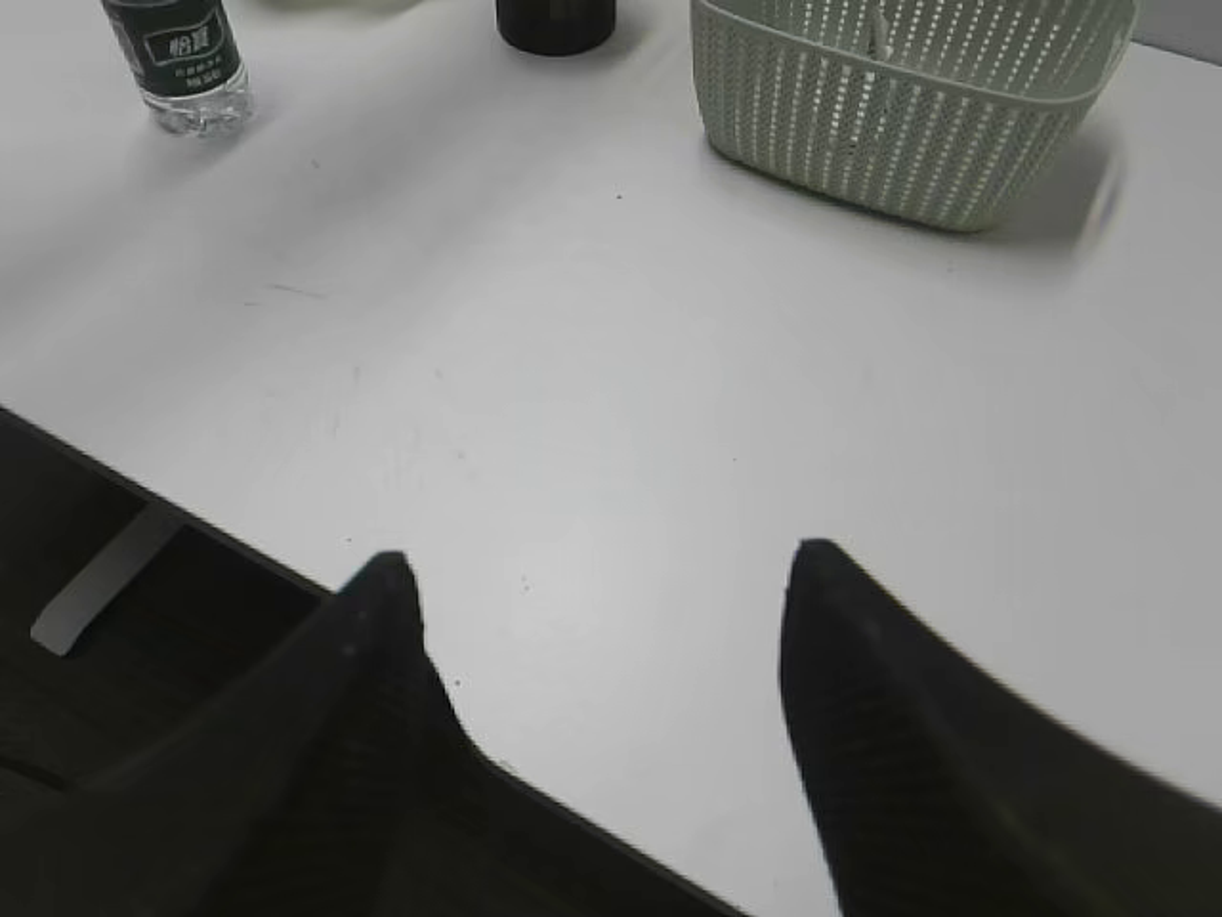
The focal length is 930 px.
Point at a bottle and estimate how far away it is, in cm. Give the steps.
Position in the image: (180, 48)
Edge pixels: (135, 78), (233, 42)
Apparent size = sqrt((233 - 135)^2 + (78 - 42)^2) = 104 px
True size ≈ 5.6 cm
Distance from the camera = focal length * true size / apparent size = 930 * 5.6 / 104 = 50.1 cm
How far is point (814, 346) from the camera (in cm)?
44.6
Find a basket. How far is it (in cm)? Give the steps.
Position in the image: (913, 109)
Edge pixels: (703, 115), (1083, 115)
Apparent size = 1083 - 703 = 380 px
True size ≈ 18.5 cm
Distance from the camera = focal length * true size / apparent size = 930 * 18.5 / 380 = 45.3 cm
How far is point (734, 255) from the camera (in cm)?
48.4
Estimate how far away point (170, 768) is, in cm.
7.3
